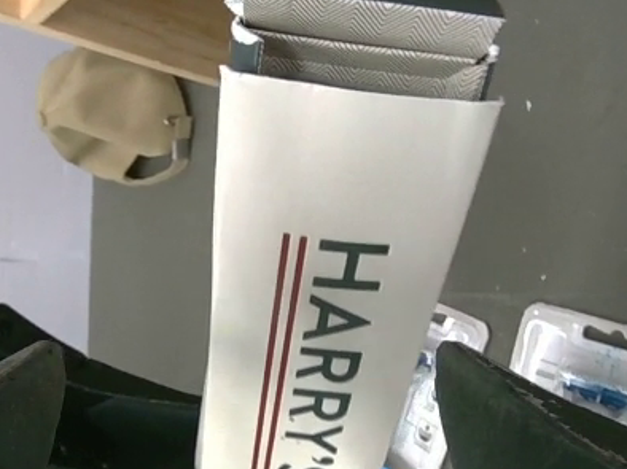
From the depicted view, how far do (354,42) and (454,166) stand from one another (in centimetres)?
3.4

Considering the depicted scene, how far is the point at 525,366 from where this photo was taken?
381 mm

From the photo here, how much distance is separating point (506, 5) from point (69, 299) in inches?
27.08

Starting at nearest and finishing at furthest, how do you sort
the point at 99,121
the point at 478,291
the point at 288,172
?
the point at 288,172, the point at 478,291, the point at 99,121

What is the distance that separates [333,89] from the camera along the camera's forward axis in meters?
0.127

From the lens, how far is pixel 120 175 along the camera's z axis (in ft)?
2.310

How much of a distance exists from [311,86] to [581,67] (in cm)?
30.5

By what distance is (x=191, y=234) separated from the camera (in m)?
0.640

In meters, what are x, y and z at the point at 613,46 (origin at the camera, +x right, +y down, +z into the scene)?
(0.168, -0.105, 0.369)

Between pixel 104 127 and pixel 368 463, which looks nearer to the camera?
pixel 368 463

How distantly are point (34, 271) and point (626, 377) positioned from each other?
2.404 feet

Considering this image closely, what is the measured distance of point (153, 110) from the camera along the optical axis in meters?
0.631

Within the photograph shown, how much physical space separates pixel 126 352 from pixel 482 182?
476mm

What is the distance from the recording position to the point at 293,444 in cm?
18.2

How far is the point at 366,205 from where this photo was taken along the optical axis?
0.141m

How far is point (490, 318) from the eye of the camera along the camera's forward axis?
403 mm

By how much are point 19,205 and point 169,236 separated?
0.938 feet

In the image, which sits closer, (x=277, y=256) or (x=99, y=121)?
(x=277, y=256)

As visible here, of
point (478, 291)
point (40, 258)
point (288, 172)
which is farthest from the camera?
point (40, 258)

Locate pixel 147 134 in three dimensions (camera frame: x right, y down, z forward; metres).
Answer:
(-0.170, -0.102, 0.632)

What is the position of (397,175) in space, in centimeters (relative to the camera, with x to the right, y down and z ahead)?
(1.8, -1.3, 13.7)

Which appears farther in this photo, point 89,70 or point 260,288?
point 89,70

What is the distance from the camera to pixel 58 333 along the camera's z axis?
2.770 feet
